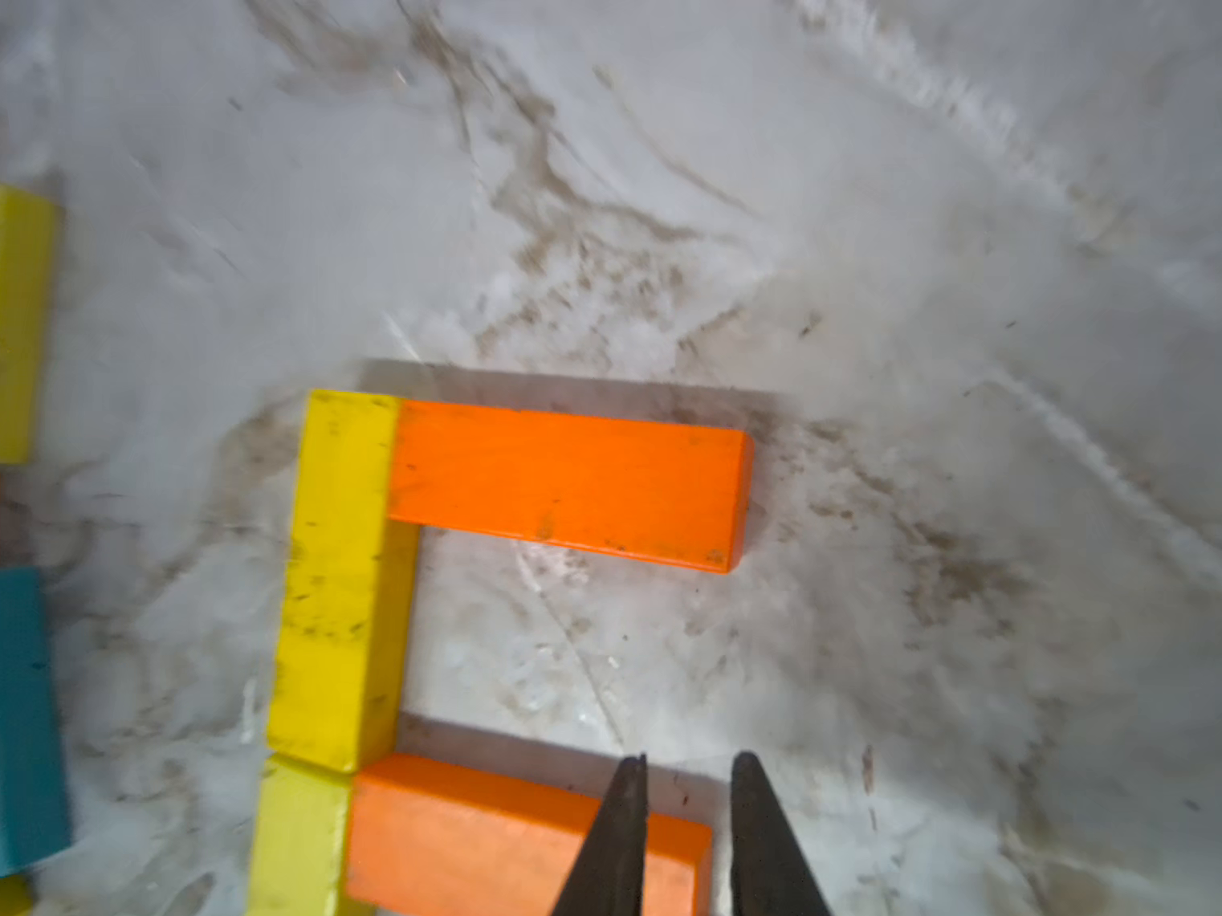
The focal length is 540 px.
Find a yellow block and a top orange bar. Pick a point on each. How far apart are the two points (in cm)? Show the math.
Yellow block: at (334, 710), depth ≈ 13.6 cm
Top orange bar: at (639, 490), depth ≈ 11.9 cm
Gap in the image plane ≈ 9.5 cm
Depth gap = 13.6 - 11.9 = 1.7 cm
Distance = sqrt(gap in the image plane^2 + depth gap^2) = sqrt(9.5^2 + 1.7^2) = 9.7 cm
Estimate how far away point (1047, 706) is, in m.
0.110
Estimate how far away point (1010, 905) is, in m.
0.110
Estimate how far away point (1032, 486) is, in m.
0.113
